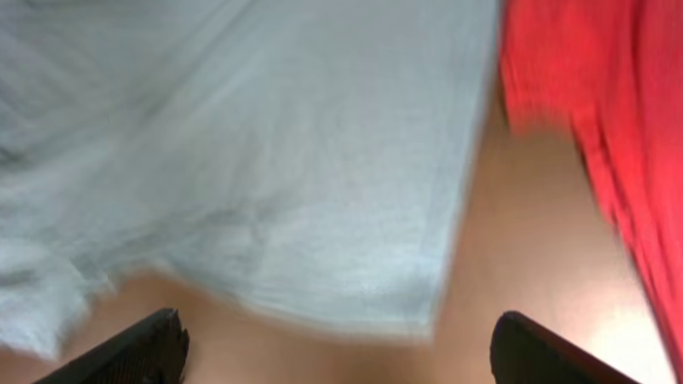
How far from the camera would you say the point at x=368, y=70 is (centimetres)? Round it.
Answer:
42 centimetres
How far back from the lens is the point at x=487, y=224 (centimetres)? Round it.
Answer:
41 centimetres
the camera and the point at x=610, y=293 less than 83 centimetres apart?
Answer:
yes
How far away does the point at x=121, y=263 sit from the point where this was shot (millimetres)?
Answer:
485 millimetres
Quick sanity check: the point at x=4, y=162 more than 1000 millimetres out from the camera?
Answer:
no
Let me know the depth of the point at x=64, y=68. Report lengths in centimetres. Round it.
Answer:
48 centimetres
